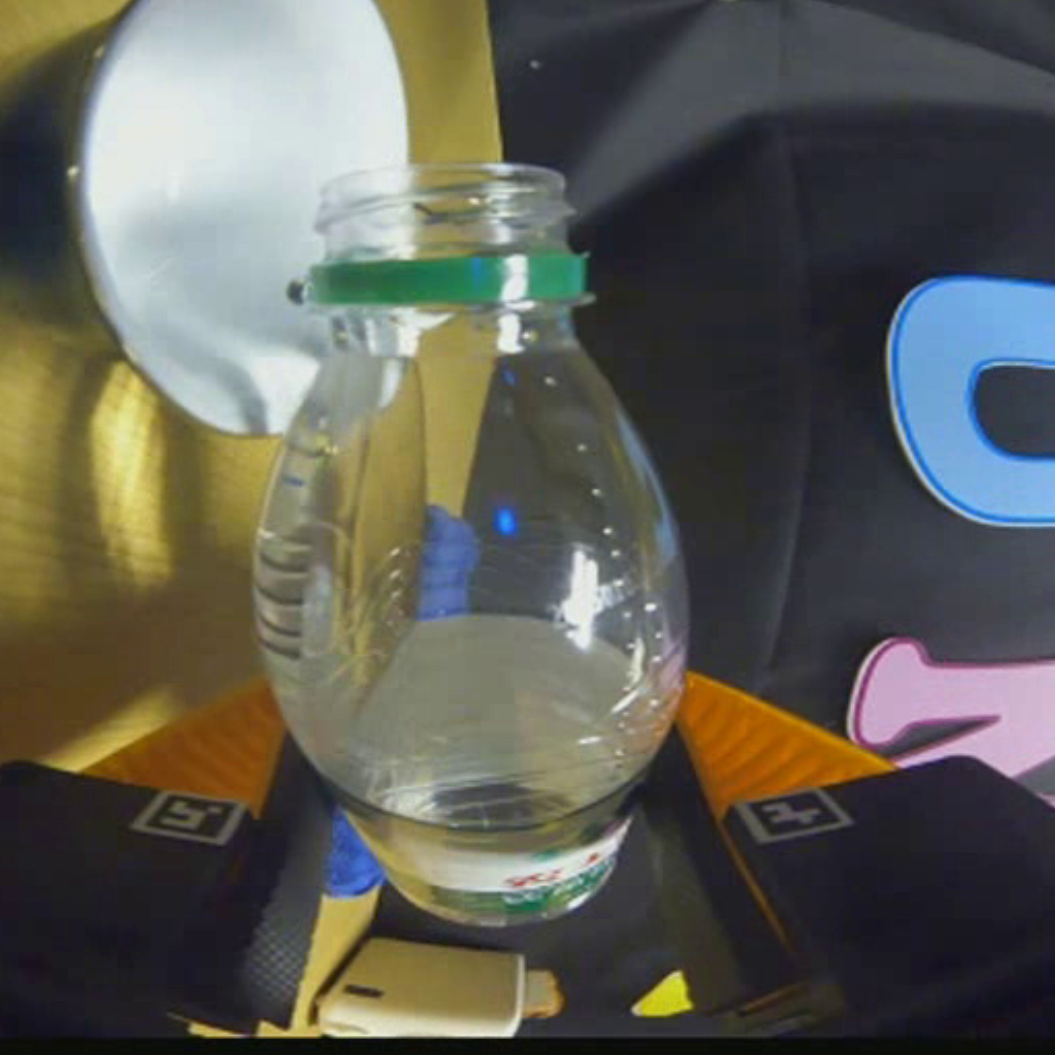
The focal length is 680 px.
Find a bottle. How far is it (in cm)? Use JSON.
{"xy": [475, 574], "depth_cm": 8.3}
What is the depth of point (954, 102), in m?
0.529
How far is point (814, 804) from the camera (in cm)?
7.5
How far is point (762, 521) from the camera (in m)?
0.570
